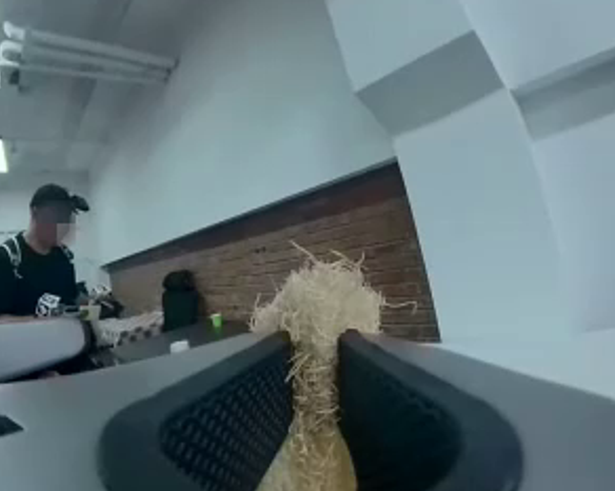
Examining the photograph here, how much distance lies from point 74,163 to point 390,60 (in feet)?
16.528

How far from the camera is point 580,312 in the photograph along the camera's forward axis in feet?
2.841

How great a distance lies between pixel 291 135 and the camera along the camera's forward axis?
1409 mm

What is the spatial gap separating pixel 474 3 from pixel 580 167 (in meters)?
0.626

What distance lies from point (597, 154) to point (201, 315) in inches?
104.78

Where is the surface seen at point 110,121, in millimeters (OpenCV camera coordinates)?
(-2411, -1404, 3303)

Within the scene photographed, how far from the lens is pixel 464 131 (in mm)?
852

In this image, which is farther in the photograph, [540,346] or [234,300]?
[234,300]

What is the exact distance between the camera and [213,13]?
173.9 centimetres

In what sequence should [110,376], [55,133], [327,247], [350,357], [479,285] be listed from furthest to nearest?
1. [55,133]
2. [327,247]
3. [479,285]
4. [350,357]
5. [110,376]

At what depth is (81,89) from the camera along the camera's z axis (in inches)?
102.71

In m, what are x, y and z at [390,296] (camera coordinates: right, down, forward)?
(0.353, 0.223, 1.361)

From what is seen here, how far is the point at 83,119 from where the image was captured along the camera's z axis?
3.090 meters

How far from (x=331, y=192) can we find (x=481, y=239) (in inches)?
29.92

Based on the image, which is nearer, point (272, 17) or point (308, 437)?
point (308, 437)

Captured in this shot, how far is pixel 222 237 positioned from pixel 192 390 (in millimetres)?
2198

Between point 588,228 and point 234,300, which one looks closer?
point 588,228

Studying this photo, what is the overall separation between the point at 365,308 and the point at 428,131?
3.190 feet

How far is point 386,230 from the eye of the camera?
132.2 cm

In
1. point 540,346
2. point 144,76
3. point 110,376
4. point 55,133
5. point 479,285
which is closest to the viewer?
point 110,376

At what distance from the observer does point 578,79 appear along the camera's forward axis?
0.720 meters

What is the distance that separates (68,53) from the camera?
1.731 metres

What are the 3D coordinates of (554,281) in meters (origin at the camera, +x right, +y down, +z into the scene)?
(0.675, 0.127, 0.757)
